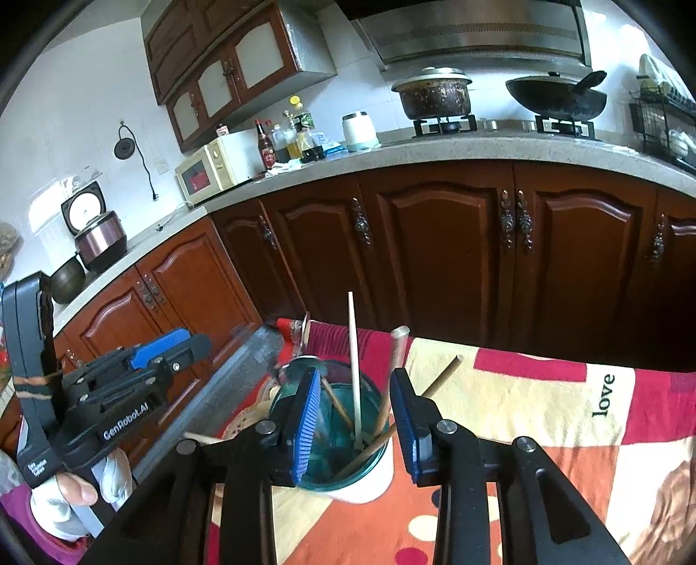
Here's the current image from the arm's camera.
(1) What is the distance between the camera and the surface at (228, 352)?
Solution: 127.1cm.
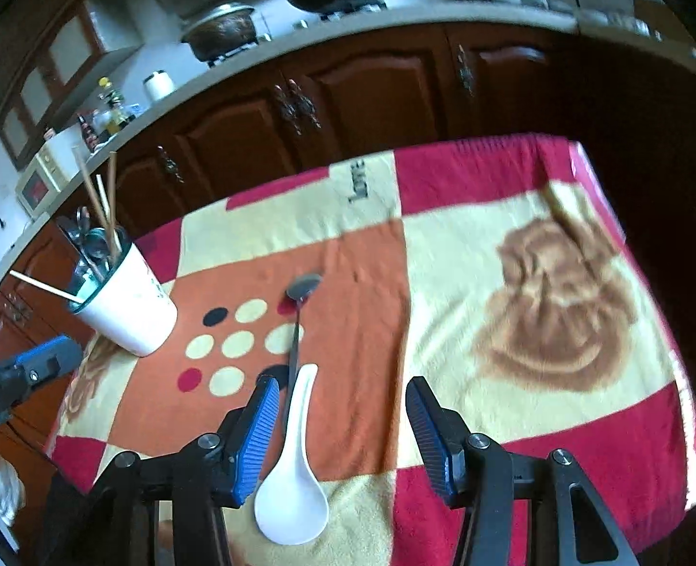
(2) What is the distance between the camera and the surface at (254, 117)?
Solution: 65.7cm.
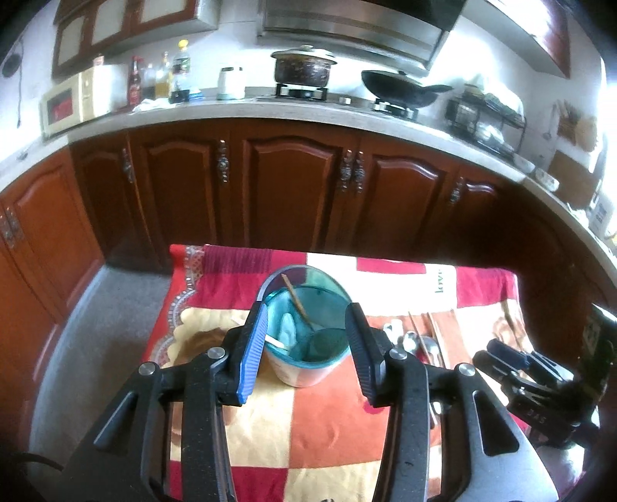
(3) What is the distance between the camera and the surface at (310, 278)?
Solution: 30.1cm.
